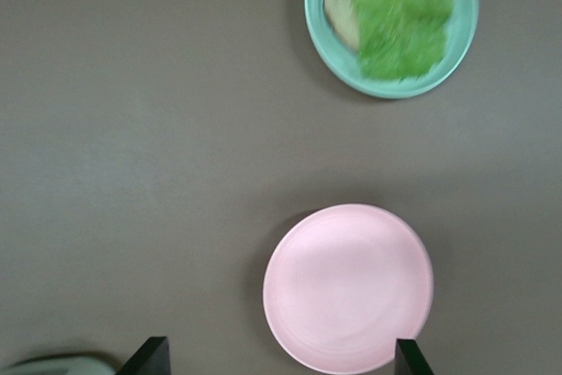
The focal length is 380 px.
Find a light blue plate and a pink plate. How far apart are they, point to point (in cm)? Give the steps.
Light blue plate: at (336, 55), depth ≈ 41.9 cm
Pink plate: at (347, 286), depth ≈ 45.7 cm
Gap across the image ≈ 26.1 cm
Depth gap = 45.7 − 41.9 = 3.8 cm
Straight-line distance = √(gap across the image² + depth gap²) = √(26.1² + 3.8²) = 26.4 cm
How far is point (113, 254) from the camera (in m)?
0.42
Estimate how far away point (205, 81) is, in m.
0.41
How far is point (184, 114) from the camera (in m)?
0.41
